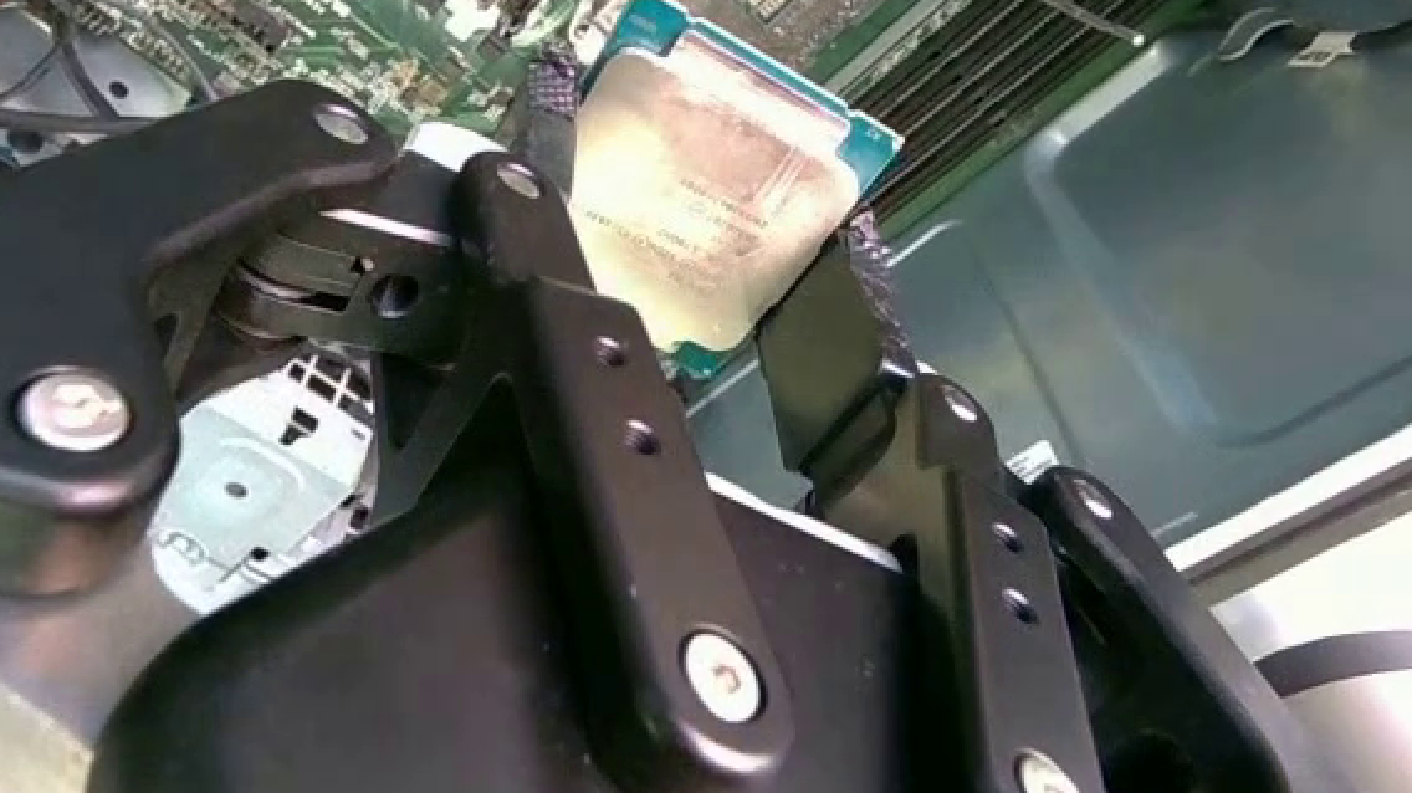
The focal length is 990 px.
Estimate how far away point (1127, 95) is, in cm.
28.0
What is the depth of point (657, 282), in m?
0.153
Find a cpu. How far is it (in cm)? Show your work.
Location: (732, 150)
Endpoints: (587, 90), (806, 266)
Apparent span = √((806 - 587)² + (266 - 90)²) = 281 px
Real span ≈ 4.3 cm
Depth = focal length × real span / apparent span = 990 × 4.3 / 281 = 15.1 cm
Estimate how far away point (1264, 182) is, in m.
0.226
